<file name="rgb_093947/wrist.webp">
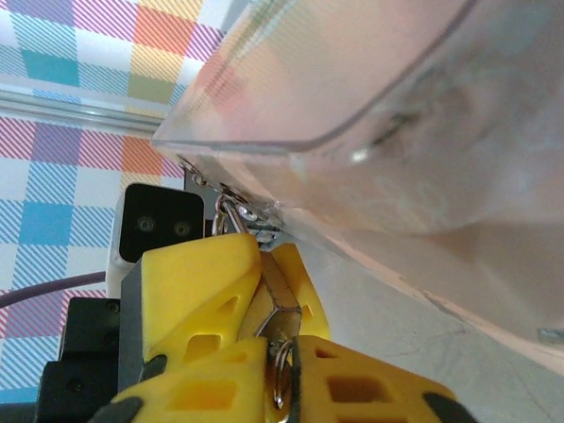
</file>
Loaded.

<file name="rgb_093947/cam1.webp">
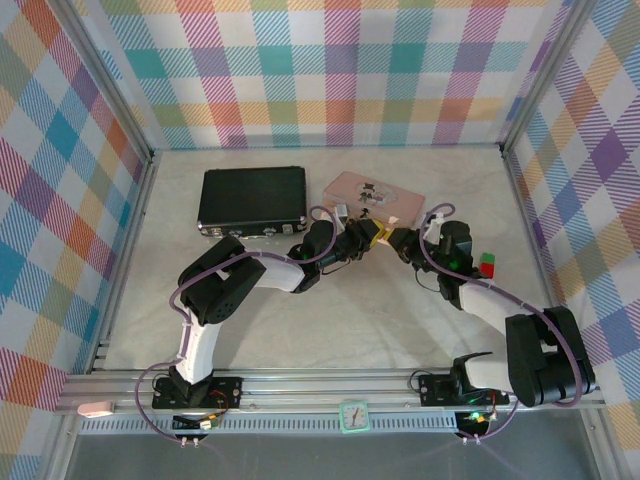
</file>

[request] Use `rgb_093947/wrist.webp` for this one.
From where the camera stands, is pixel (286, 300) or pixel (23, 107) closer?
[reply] Pixel (286, 300) is closer.
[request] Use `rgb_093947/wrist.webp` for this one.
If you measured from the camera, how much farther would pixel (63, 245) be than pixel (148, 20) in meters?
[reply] Around 0.170 m deeper.
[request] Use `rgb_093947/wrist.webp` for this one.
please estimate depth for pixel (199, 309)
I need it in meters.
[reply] It's 0.095 m away.
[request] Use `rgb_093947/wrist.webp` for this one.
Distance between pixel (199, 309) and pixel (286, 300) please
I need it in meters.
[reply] Around 0.022 m.
